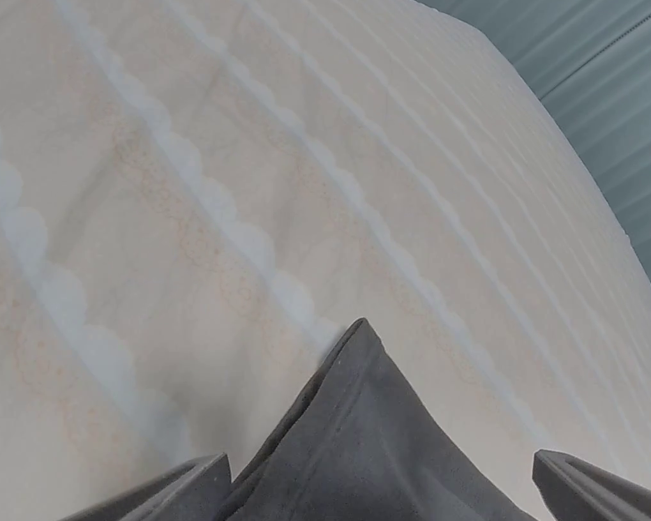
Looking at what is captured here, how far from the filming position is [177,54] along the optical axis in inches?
7.44

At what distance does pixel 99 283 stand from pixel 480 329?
0.709ft

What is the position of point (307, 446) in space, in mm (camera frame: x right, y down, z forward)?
(-9, 74, 121)

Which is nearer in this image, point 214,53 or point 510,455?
point 510,455

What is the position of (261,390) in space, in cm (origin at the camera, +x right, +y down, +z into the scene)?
(-2.7, 5.1, 12.6)

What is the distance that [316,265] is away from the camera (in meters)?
0.17

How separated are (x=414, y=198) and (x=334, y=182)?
2.70 inches

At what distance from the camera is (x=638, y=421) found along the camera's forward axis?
0.30 metres

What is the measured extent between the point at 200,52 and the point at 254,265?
0.16 metres

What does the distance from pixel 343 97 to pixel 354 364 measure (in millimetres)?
206

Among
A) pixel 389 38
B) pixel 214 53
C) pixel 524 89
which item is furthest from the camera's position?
pixel 524 89

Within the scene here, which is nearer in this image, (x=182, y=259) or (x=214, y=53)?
(x=182, y=259)

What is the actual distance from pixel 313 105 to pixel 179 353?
0.19m

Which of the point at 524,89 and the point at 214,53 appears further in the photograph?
the point at 524,89

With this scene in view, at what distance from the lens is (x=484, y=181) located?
314 millimetres

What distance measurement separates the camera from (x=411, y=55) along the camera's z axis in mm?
390

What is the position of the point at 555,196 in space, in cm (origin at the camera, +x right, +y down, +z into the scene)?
(36.6, -11.4, 45.3)

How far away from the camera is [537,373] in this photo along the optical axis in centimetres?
21.8

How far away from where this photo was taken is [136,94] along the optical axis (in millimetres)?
160

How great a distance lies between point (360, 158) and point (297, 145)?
48mm

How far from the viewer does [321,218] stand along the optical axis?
0.18 meters

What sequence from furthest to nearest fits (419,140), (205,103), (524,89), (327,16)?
(524,89), (327,16), (419,140), (205,103)

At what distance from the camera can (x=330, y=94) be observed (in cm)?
24.5
